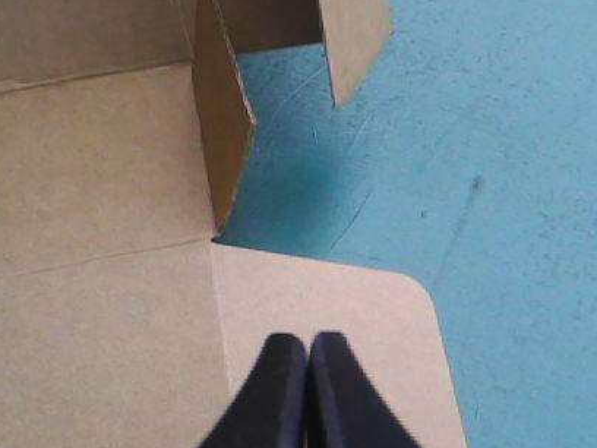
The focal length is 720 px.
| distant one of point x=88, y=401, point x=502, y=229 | Point x=502, y=229. |
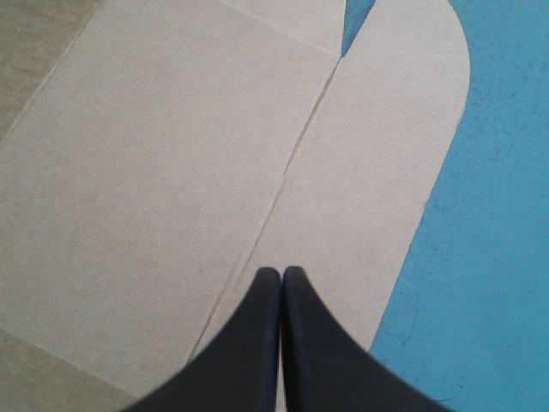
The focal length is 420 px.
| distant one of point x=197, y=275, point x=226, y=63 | Point x=226, y=63. |
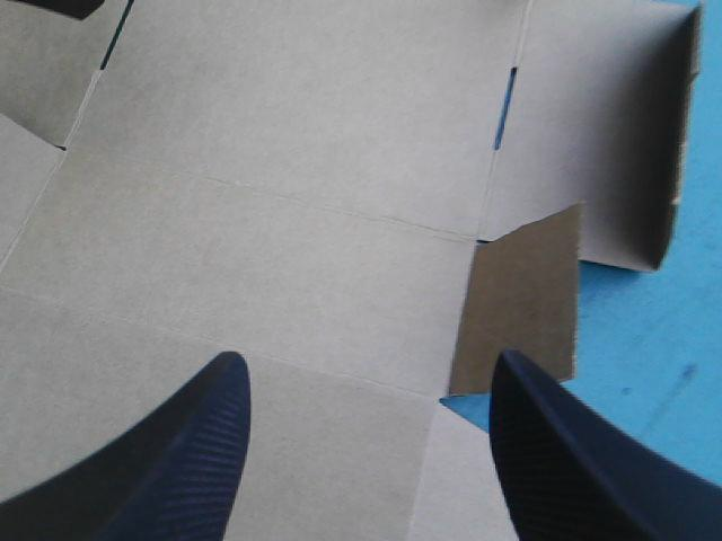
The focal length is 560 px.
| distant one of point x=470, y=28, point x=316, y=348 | Point x=470, y=28. |
